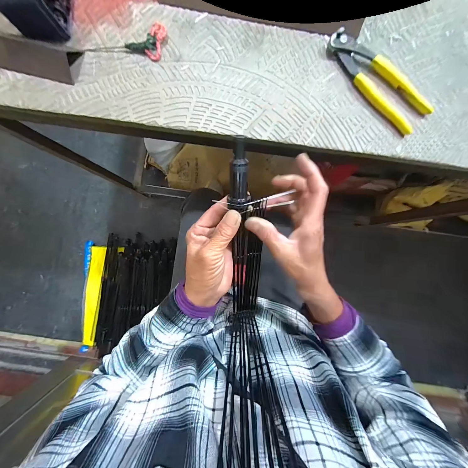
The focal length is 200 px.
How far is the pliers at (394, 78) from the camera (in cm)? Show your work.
Edges: (338, 29), (425, 116)
Physical span across the line of sight: about 16.7 cm
Span in the image = sqrt((425 - 338)^2 + (116 - 29)^2) = 123 px
Depth = focal length * physical span / span in the image = 200 * 16.7 / 123 = 27.2 cm
